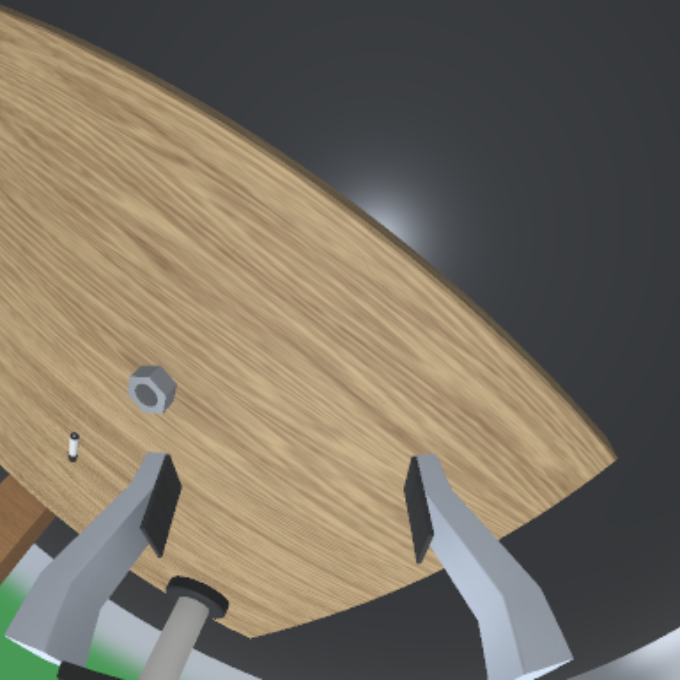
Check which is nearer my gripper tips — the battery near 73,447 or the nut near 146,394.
nut
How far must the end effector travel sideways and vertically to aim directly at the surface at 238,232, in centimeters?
left by 3.6 and up by 5.2
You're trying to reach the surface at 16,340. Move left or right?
left
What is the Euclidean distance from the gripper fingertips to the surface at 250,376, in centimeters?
13.0
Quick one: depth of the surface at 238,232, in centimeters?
21.9
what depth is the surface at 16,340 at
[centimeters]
31.8
